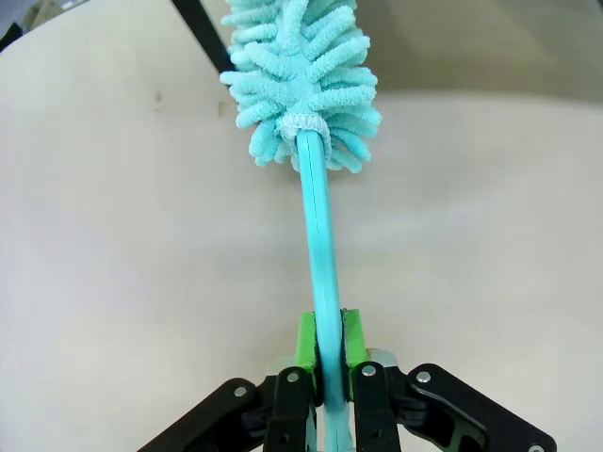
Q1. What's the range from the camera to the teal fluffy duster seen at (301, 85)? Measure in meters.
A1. 0.132

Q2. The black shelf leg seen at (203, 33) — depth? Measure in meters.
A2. 0.128

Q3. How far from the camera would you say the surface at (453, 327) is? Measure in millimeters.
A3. 215

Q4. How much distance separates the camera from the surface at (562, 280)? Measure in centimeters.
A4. 20.9

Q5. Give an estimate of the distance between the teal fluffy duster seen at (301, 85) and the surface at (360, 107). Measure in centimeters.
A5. 2.9

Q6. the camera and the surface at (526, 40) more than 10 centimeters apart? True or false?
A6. True

